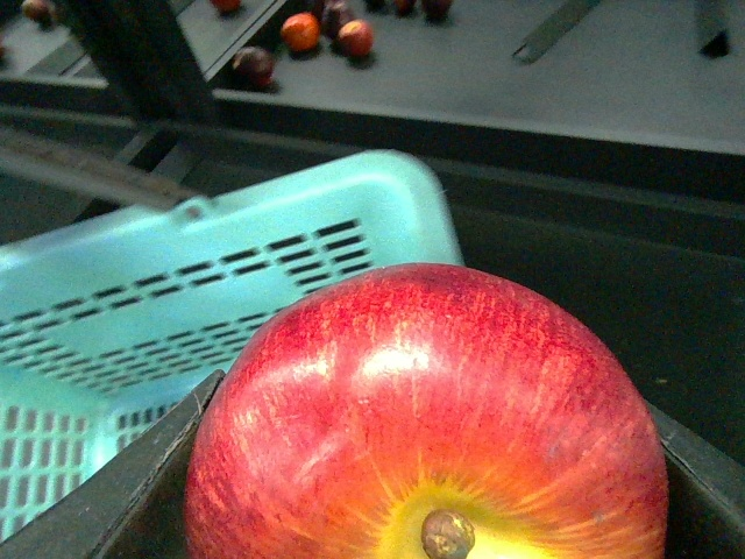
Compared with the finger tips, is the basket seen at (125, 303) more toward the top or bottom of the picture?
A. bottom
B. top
B.
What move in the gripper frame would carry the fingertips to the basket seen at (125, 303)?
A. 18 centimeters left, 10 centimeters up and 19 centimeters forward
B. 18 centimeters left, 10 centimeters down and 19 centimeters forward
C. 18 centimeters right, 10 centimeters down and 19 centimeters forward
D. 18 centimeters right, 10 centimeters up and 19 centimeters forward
B.
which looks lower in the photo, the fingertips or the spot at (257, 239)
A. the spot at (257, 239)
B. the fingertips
B.
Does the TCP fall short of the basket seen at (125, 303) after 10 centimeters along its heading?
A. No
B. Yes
B.
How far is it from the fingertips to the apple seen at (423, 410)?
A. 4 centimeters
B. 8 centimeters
A.
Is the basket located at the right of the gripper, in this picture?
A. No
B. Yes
A.
